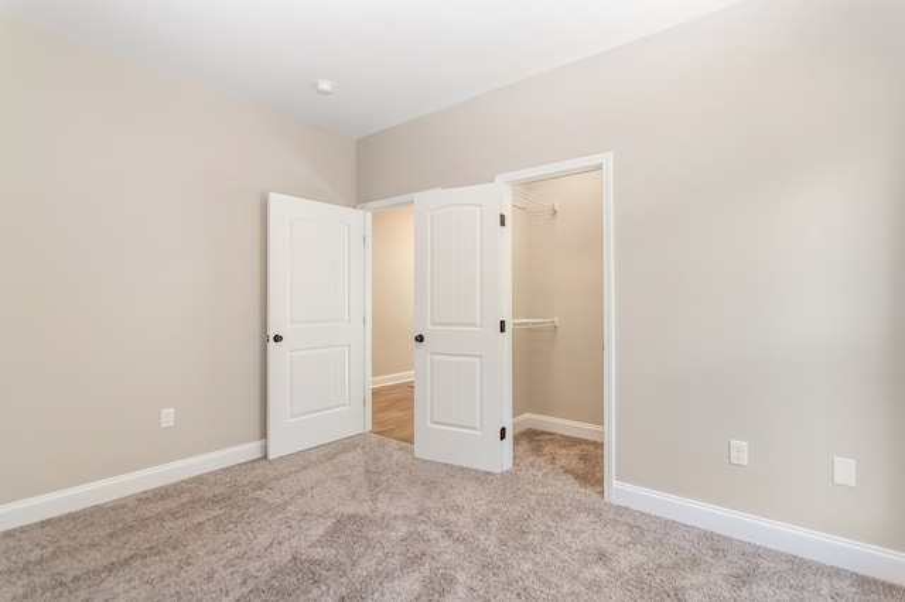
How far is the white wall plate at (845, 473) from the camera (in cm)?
191.7
